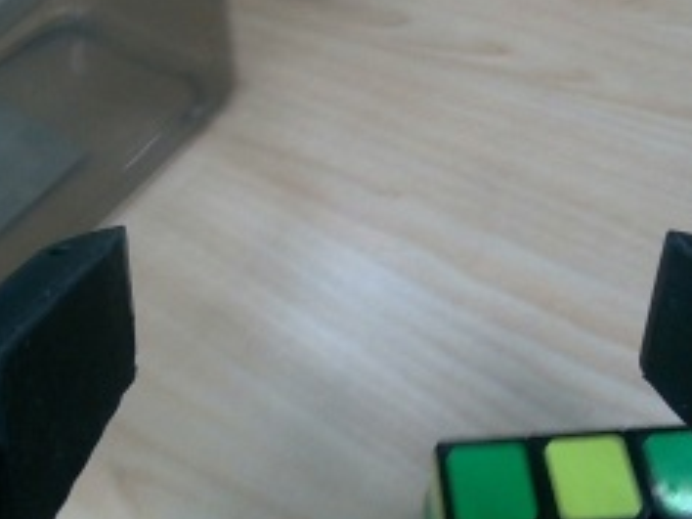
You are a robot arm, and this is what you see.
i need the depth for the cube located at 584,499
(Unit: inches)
Around 4.7 inches
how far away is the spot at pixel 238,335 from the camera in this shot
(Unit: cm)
Around 20.5 centimeters
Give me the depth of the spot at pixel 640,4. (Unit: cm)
Around 28.9 centimeters
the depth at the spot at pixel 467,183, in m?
Around 0.235 meters
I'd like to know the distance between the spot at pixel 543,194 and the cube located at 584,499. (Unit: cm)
Around 13.3 centimeters
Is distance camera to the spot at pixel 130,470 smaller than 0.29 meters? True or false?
True
